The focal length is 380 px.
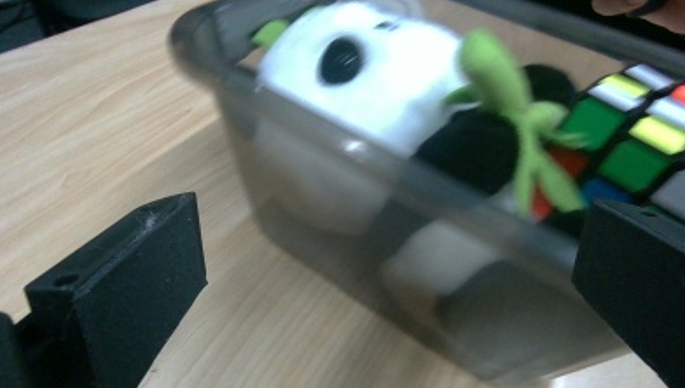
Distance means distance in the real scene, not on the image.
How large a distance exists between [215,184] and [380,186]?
186 millimetres

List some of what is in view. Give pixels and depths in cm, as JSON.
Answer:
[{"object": "panda", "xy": [376, 65], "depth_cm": 16.2}, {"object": "bin wall", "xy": [350, 203], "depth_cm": 16.2}]

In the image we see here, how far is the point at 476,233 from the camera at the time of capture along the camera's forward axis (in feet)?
0.349

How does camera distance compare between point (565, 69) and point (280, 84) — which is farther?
point (565, 69)

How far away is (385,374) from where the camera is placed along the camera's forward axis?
19.9 cm

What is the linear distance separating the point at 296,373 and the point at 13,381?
6.57 inches

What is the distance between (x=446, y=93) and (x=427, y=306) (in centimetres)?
9.8

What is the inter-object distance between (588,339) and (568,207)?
1.86 inches

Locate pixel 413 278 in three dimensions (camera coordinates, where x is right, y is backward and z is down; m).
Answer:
(0.032, -0.171, 0.038)

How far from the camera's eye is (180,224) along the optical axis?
3.14 inches

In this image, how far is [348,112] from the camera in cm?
15.7

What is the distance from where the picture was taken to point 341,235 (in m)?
0.184

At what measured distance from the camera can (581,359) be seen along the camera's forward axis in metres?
0.138

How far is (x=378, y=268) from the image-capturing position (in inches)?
7.20

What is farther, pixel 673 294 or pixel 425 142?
pixel 425 142

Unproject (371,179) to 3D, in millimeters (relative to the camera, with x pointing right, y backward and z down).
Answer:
(9, -119, -5)

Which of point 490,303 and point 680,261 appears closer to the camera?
point 680,261

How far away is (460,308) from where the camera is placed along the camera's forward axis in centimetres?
16.4
